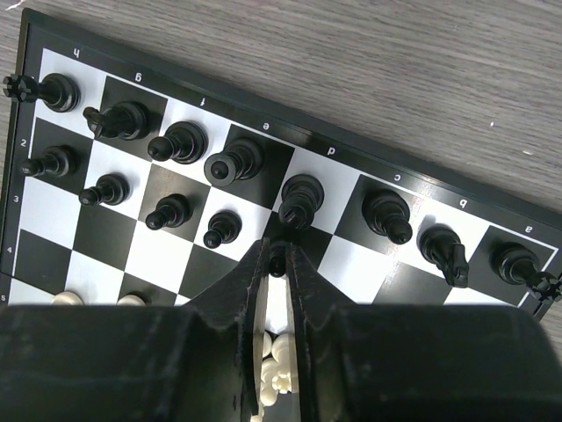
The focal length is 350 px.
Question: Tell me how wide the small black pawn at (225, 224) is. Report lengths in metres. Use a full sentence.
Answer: Width-wise, the small black pawn at (225, 224) comes in at 0.015 metres.

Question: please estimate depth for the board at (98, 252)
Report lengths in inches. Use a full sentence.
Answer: In camera coordinates, the board at (98, 252) has a depth of 7.2 inches.

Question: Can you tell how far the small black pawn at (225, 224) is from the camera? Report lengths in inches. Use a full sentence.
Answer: From where the picture was taken, the small black pawn at (225, 224) is about 6.3 inches away.

